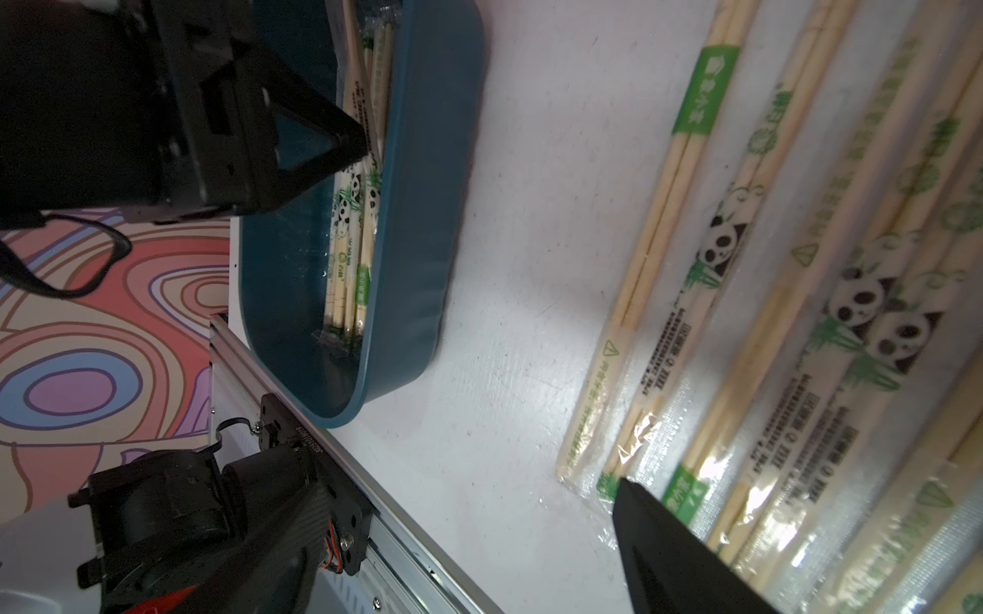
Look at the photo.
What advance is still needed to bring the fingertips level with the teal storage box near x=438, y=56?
That'd be 119 millimeters.
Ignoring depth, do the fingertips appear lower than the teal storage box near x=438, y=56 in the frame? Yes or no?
Yes.
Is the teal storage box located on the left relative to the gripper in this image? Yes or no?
Yes
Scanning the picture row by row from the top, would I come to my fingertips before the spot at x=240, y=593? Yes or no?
Yes.
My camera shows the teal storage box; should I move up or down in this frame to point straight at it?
Up.
